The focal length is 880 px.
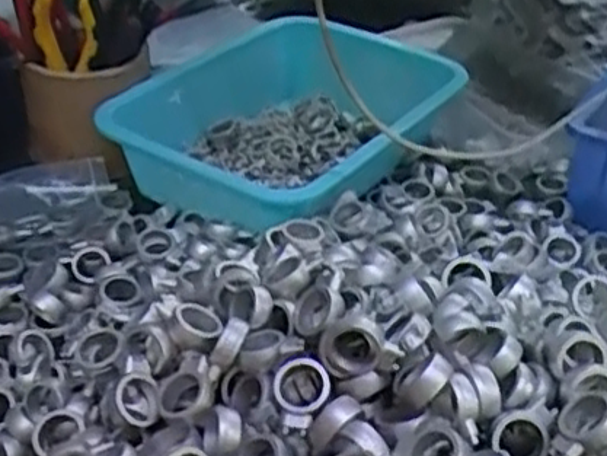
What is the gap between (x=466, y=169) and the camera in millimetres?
702

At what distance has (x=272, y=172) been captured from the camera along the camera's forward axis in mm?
678

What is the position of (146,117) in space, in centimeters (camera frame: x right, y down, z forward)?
(-12.6, -8.8, 70.5)

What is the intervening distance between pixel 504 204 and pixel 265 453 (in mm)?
348

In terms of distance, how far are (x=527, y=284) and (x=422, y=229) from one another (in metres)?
0.136

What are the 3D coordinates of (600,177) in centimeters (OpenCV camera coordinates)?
(21.4, -3.7, 63.2)

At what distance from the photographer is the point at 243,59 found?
77.2 cm

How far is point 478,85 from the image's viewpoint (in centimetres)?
83.5

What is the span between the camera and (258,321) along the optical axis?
42.9 cm

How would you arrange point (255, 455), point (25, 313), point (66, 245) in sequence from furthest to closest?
point (66, 245) > point (25, 313) > point (255, 455)

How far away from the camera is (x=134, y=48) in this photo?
0.667 meters

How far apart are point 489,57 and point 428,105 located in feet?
0.621

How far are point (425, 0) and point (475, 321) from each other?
0.615m

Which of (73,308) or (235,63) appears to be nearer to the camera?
(73,308)

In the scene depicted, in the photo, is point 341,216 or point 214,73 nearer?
point 341,216

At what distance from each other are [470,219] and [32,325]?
11.93 inches

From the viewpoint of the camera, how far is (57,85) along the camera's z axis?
0.746 metres

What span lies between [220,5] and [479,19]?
316 millimetres

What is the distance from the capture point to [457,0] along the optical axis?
0.936 m

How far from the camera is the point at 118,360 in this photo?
1.442 feet

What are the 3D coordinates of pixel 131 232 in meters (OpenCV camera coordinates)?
(-0.120, 0.003, 0.615)

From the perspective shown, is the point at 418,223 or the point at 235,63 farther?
the point at 235,63

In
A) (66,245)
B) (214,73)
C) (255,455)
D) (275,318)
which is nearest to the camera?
(255,455)
